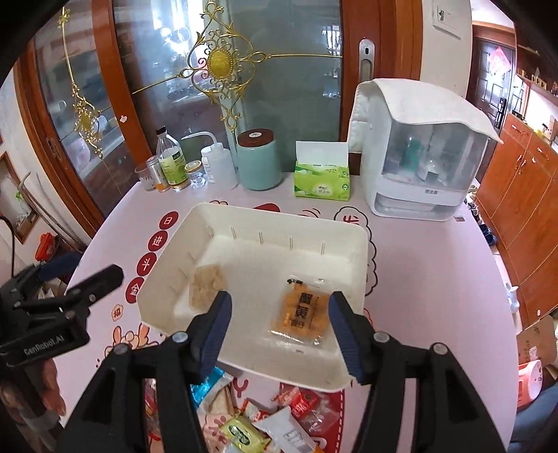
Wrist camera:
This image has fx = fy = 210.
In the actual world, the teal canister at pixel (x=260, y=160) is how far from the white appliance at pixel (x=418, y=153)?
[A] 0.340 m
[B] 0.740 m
A
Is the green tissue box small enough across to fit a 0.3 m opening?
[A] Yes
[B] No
A
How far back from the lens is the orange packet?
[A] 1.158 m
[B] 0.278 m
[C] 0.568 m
B
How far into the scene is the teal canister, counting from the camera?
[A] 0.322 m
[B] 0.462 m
B
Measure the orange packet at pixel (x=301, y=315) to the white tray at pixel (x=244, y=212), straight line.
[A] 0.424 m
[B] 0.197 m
B
